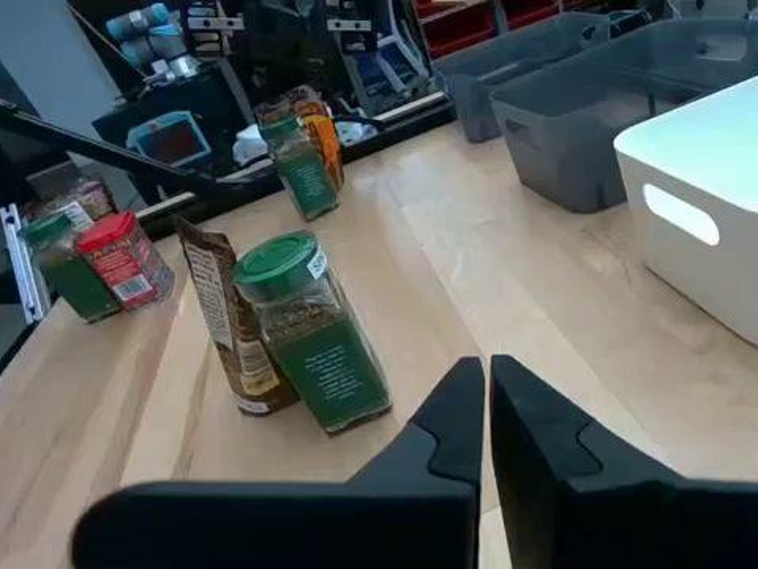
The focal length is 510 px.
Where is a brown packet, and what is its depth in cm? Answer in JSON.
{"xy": [261, 386], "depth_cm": 30.9}
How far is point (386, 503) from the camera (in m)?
0.035
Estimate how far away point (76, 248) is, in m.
0.477
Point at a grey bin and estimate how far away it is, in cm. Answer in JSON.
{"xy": [695, 48], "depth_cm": 45.7}
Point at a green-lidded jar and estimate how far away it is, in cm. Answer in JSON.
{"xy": [285, 282], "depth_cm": 23.5}
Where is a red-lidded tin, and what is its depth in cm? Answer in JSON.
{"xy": [112, 244], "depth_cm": 47.6}
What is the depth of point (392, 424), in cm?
28.3
